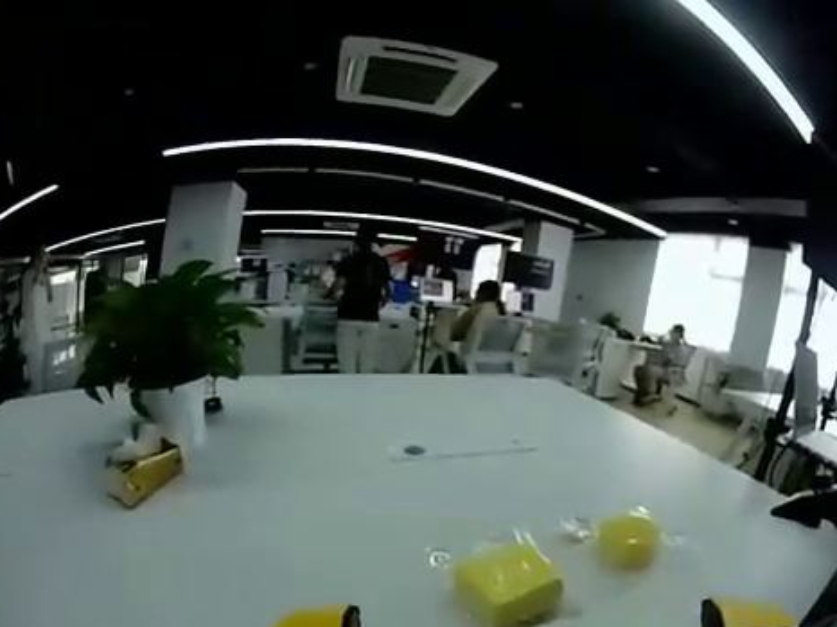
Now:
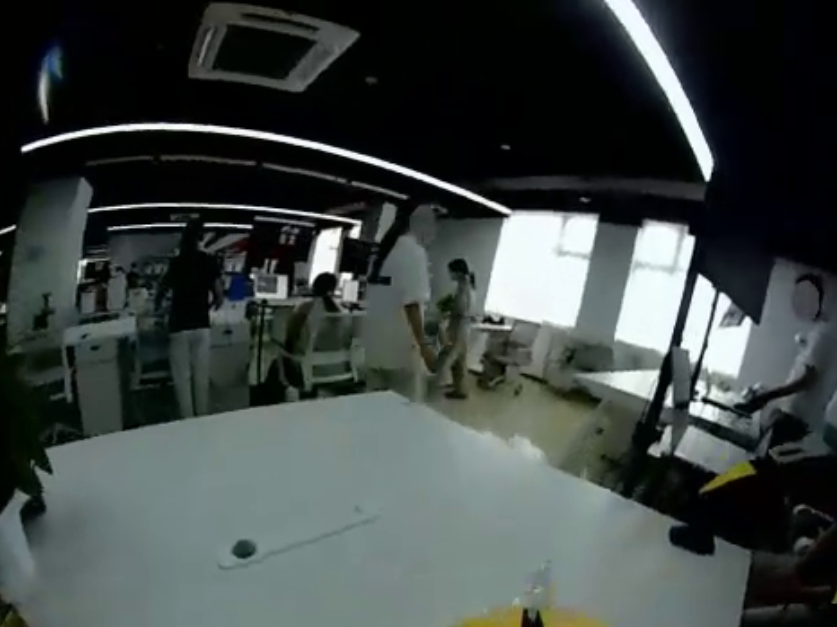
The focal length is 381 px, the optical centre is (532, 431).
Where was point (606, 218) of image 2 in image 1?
[755, 241]
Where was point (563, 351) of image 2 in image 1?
[717, 375]
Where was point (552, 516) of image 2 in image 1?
[680, 474]
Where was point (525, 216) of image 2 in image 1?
[680, 238]
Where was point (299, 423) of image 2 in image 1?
[465, 386]
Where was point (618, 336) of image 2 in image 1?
[771, 363]
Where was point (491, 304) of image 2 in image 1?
[649, 325]
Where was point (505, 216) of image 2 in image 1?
[661, 238]
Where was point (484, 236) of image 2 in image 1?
[641, 257]
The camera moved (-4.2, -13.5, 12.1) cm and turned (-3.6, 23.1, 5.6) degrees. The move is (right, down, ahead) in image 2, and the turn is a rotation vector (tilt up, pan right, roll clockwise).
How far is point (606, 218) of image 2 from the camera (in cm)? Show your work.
In image 1: (755, 241)
Lens distortion: too large to triangulate
Depth by eye ≈ 471.3 cm
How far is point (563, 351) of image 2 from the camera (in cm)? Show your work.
In image 1: (717, 375)
Lens distortion: too large to triangulate
Depth by eye ≈ 510.5 cm
